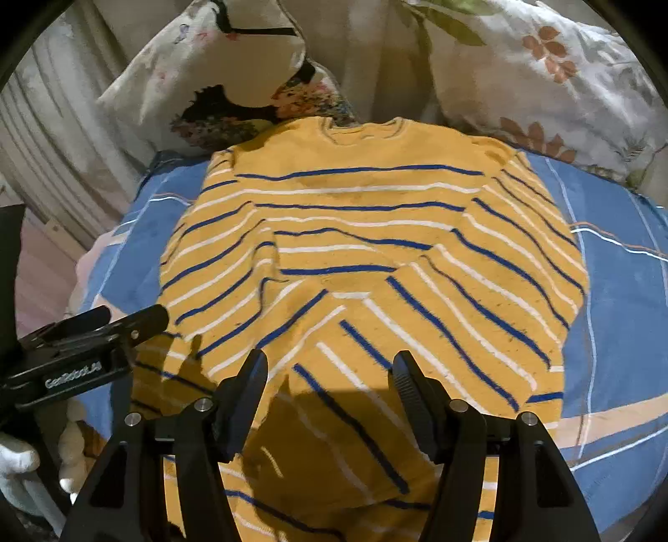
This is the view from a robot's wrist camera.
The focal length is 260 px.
<question>I need to know: is the spot at (178,383) over 46 cm from the camera? (yes/no)</question>
<answer>no</answer>
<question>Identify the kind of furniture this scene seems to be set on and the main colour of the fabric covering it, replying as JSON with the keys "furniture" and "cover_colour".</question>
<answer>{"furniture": "bed", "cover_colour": "blue"}</answer>
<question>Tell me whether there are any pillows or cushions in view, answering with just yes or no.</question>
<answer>Yes</answer>
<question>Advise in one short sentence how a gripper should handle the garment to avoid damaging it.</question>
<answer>Pinch the fabric gently and lift it slowly so the knit doesn't stretch or snag.</answer>
<question>Camera distance of the spot at (512,353)?</question>
<answer>14.1 cm.</answer>
<question>Which of these two is further from the camera: the spot at (116,235), the striped sweater located at (375,250)?</question>
<answer>My answer is the spot at (116,235).</answer>
